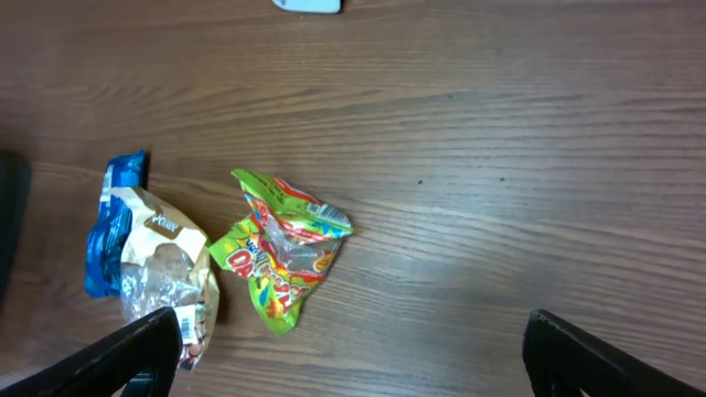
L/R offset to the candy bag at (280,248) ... left by 2.7 in
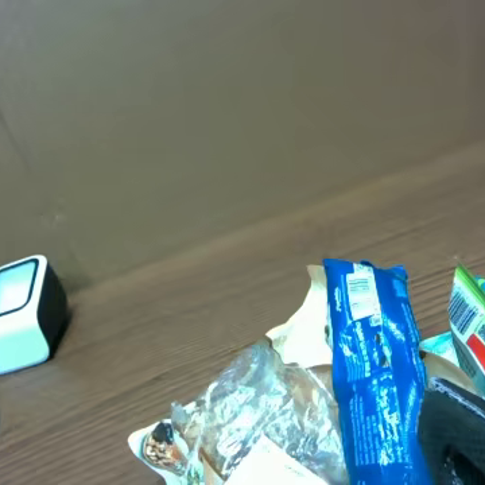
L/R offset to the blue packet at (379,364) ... right by 3.8 in
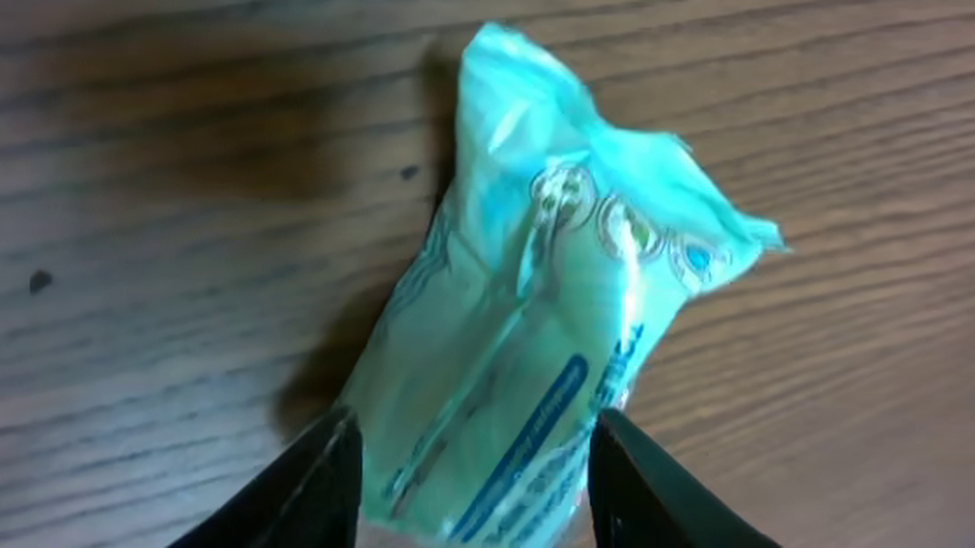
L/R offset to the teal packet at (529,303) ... right by 0.4 in
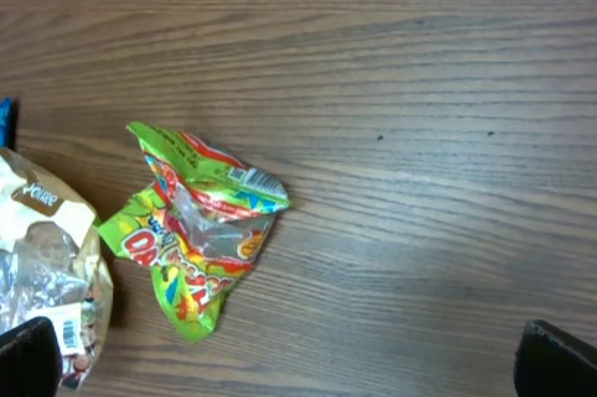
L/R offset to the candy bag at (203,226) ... left by 2.4 in
